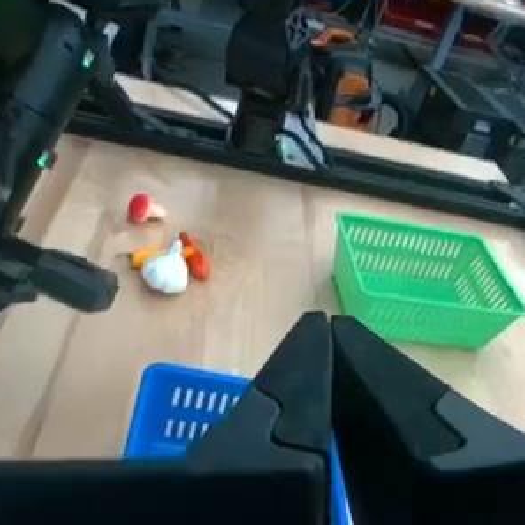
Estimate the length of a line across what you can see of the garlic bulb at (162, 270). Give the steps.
Real size: about 3.6 cm
Edge pixels: (142, 276), (186, 264)
Size in pixels = sqrt((186 - 142)^2 + (276 - 264)^2) = 46 px
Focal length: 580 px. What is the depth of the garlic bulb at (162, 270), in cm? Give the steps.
Distance = focal length * real size / size in pixels = 580 * 3.6 / 46 = 45.4 cm
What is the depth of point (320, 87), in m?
2.039
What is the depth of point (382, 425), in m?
0.070
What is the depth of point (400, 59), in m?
3.546
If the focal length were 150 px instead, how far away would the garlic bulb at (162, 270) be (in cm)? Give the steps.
Distance = focal length * real size / size in pixels = 150 * 3.6 / 46 = 11.7 cm
